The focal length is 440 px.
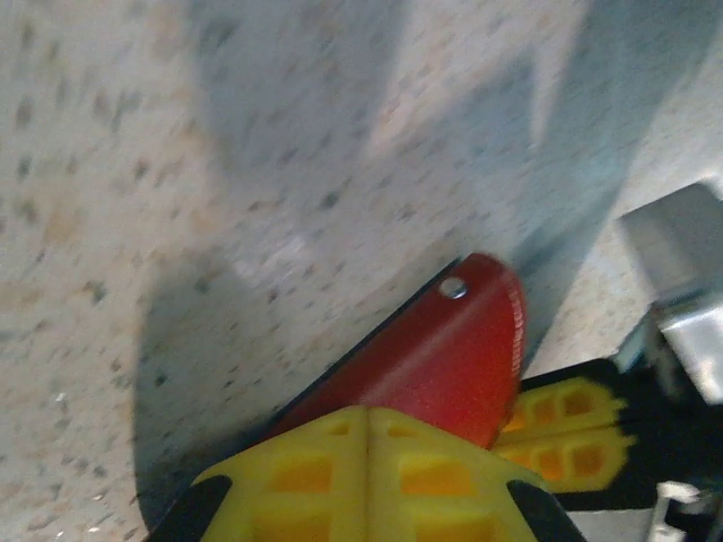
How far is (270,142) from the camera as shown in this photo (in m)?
0.079

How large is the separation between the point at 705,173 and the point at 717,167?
29 millimetres

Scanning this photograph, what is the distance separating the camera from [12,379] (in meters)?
0.065

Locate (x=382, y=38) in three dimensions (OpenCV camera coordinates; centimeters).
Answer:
(0.4, -4.6, 8.7)

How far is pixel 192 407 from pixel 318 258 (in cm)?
3.9

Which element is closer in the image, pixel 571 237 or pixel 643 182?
pixel 571 237

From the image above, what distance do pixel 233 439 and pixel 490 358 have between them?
0.241ft

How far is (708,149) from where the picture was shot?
0.269 metres

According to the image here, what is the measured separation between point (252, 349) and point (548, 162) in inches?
4.49

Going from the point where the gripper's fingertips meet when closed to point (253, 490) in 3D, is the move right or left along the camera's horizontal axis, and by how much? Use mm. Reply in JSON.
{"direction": "left", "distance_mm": 16}

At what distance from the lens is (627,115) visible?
0.175 meters

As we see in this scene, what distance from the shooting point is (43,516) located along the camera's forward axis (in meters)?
0.075

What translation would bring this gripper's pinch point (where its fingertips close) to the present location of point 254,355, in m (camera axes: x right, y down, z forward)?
(-0.024, -0.016, 0.000)

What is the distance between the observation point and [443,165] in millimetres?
112

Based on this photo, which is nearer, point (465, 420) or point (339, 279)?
point (339, 279)

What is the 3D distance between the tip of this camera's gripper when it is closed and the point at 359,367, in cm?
1.7

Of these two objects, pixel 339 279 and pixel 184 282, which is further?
pixel 339 279

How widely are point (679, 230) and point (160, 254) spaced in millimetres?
115

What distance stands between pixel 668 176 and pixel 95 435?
27.6 cm

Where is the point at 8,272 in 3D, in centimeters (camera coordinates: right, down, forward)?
(-4.9, 0.0, 6.0)

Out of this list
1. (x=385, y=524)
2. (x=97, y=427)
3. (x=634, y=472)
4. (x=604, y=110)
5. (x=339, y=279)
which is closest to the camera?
(x=385, y=524)

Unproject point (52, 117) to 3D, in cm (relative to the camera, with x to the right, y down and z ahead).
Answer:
(-4.1, -2.0, 5.8)

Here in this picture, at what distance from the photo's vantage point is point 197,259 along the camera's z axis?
0.078 m

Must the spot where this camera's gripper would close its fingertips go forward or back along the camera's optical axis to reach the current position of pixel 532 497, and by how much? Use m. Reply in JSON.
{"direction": "back", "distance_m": 0.034}

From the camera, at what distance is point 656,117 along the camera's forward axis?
0.197 m

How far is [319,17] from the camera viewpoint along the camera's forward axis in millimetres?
77

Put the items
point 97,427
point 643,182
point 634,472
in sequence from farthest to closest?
point 643,182 → point 634,472 → point 97,427
